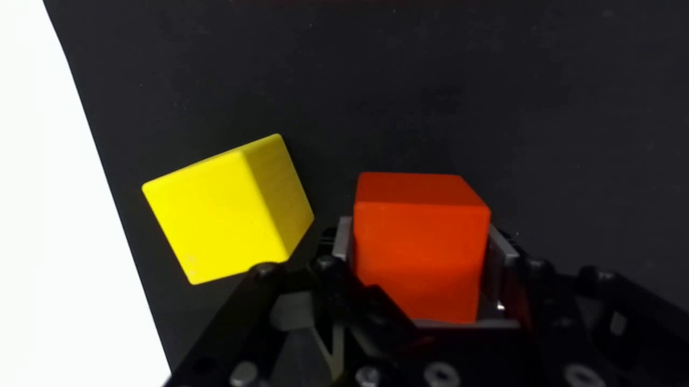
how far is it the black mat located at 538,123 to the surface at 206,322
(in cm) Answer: ~22.3 centimeters
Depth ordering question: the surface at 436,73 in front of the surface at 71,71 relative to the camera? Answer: yes
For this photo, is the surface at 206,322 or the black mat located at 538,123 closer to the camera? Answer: the black mat located at 538,123
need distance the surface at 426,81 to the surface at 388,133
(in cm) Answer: ~3.0 centimeters
